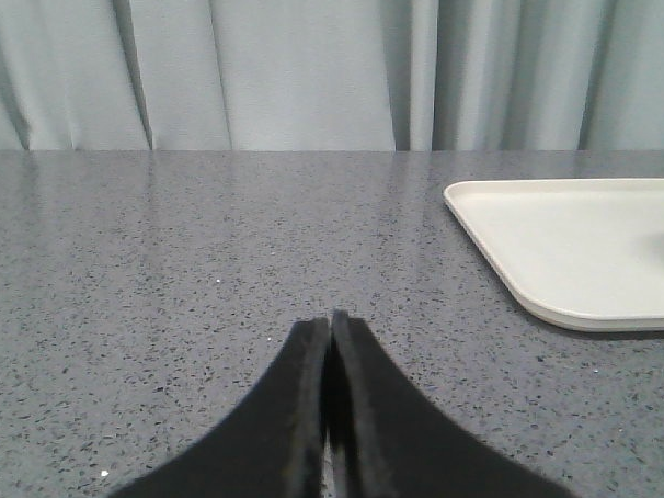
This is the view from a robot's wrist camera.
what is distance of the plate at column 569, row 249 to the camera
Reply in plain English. I'd estimate 369 mm.
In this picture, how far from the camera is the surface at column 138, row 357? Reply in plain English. It's roughly 256 mm from the lens.
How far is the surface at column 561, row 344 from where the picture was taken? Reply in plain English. Roughly 272 mm.
